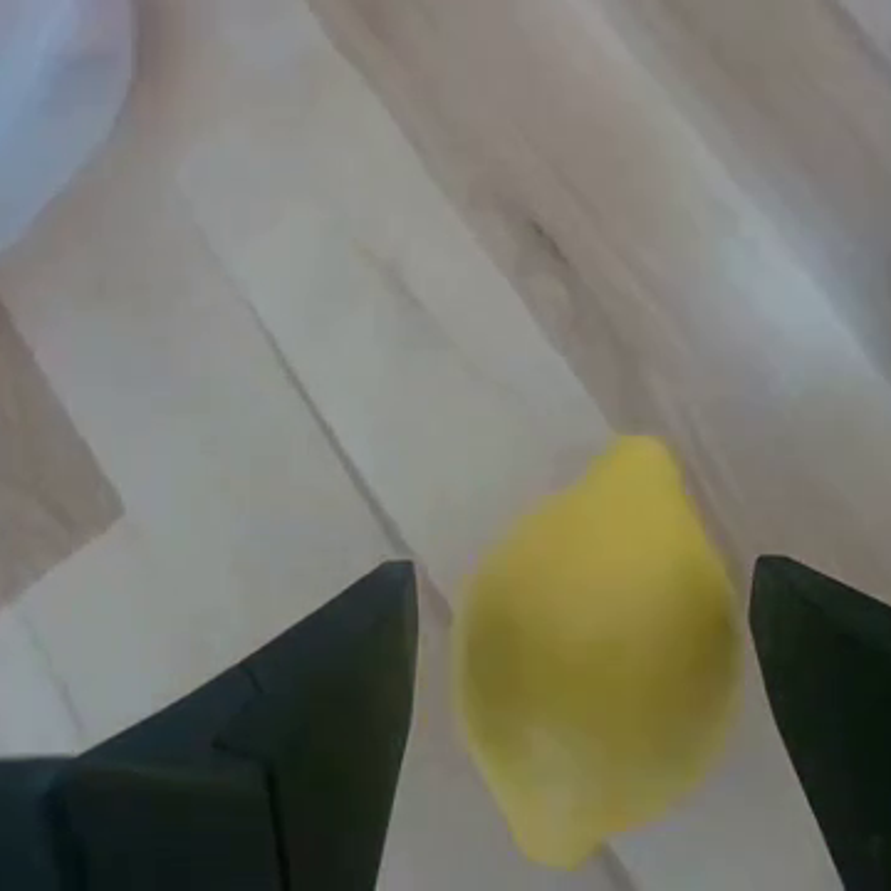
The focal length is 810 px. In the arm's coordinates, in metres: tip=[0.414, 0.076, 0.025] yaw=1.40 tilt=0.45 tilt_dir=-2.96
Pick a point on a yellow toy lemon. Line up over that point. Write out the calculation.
Yellow toy lemon: at (597, 649)
Spot straight below the gripper: (592, 582)
Error right in the picture ≈ 0.001 m
Error up in the picture ≈ -0.009 m
Picture right, in the arm's axes = (cos(yaw), sin(yaw)) = (cos(1.40), sin(1.40)) = (0.170, 0.985)
Picture up, in the arm's axes = (-sin(yaw), cos(yaw)) = (-0.985, 0.170)
Move = error right × picture right + error up × picture up = 0.001 × (0.170, 0.985) + (-0.009) × (-0.985, 0.170) = (0.009, -0.001) m
Goal = tip + move = (0.414, 0.076) + (0.009, -0.001) = (0.423, 0.075) m
Distance to move = √(0.009² + (-0.001)²) = 0.009 m
Lined up before moving (within 0.02 m)? 0.009 < 0.02, so yes
